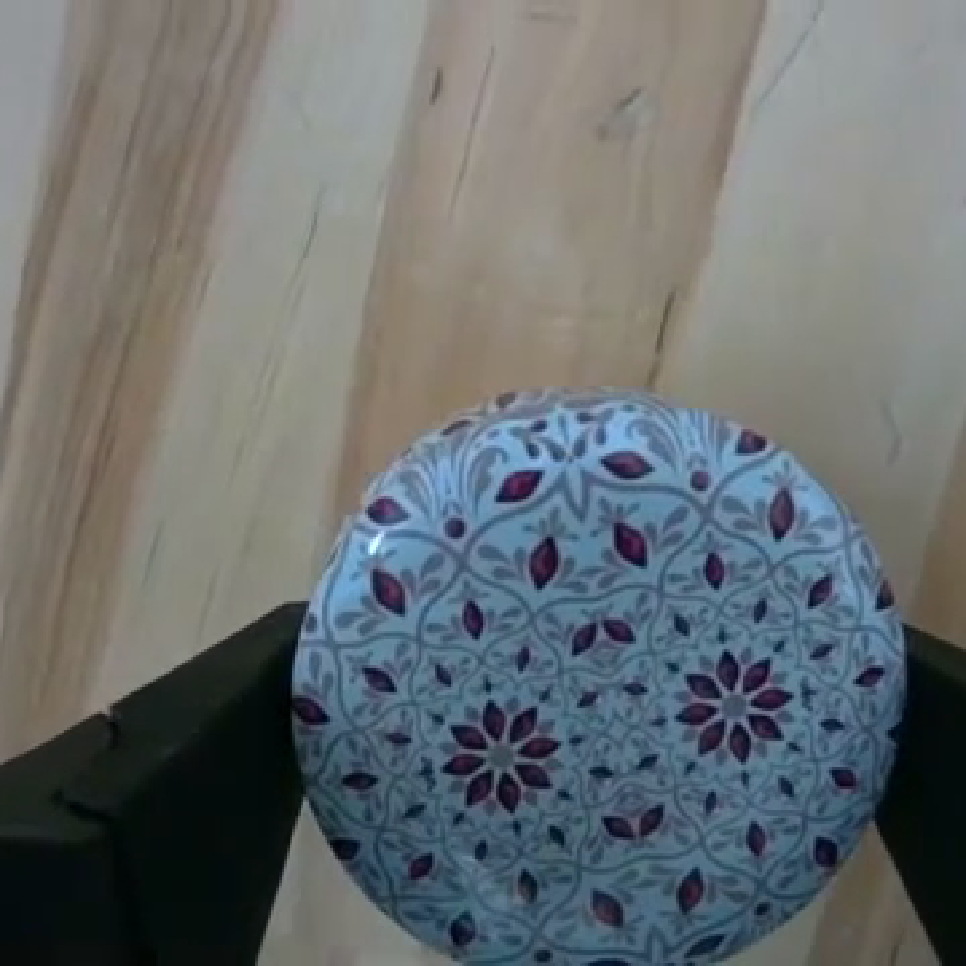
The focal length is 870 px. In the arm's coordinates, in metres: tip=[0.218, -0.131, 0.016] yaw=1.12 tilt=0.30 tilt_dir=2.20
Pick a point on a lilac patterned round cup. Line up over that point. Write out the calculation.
Lilac patterned round cup: pixel (597, 685)
Spot straight below the gripper: (581, 643)
Error right in the image ≈ -0.005 m
Error up in the image ≈ 0.003 m
Image right, in the arm's axes = (cos(yaw), sin(yaw)) = (cos(1.12), sin(1.12)) = (0.436, 0.900)
Image up, in the arm's axes = (-sin(yaw), cos(yaw)) = (-0.900, 0.436)
Move = error right × image right + error up × image up = -0.005 × (0.436, 0.900) + 0.003 × (-0.900, 0.436) = (-0.005, -0.003) m
Goal = tip + move = (0.218, -0.131) + (-0.005, -0.003) = (0.213, -0.134) m
Length of the move = √((-0.005)² + (-0.003)²) = 0.006 m
Lined up to begin with (within 0.02 m)? 0.006 < 0.02, so yes
